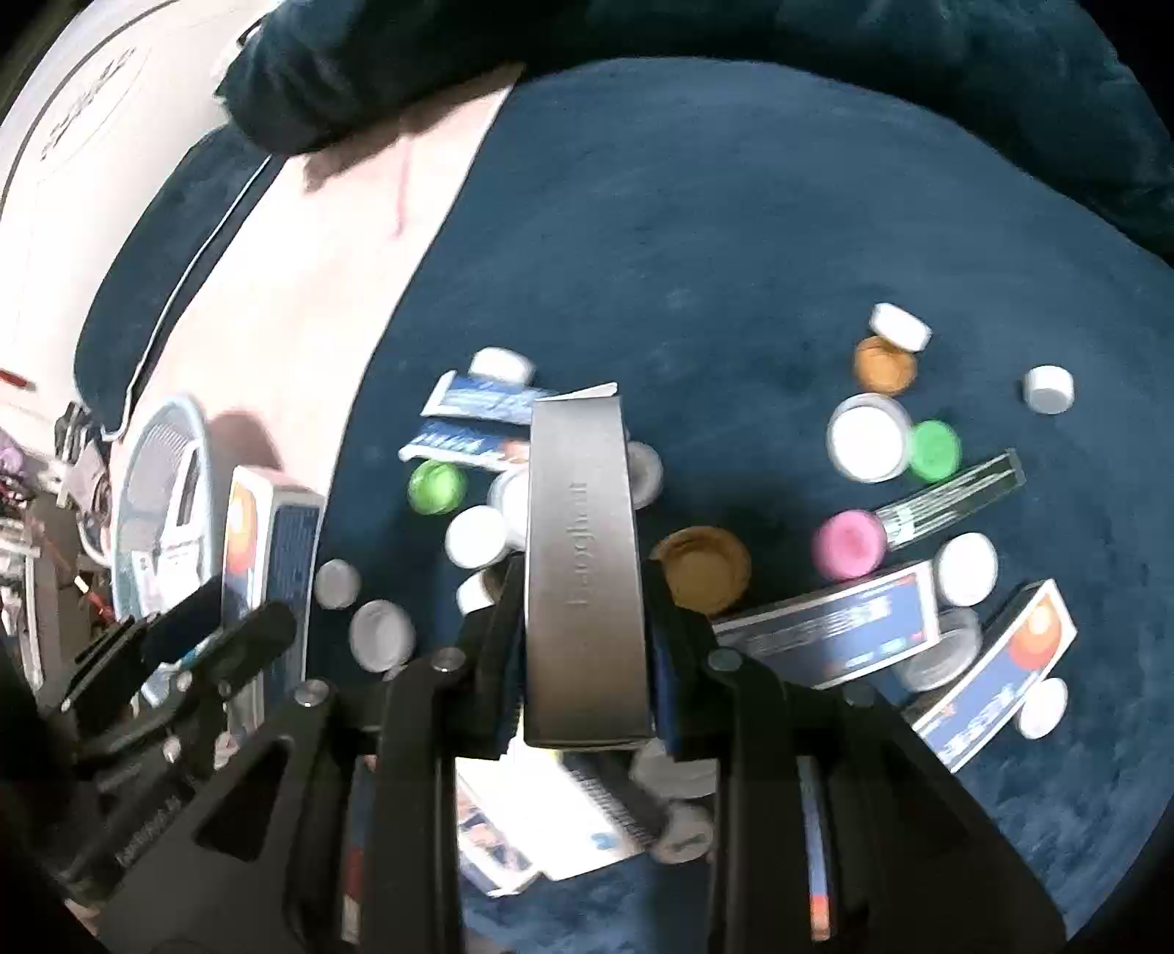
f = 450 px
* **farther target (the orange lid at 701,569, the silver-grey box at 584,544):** the orange lid
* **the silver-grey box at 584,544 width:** 2.6cm
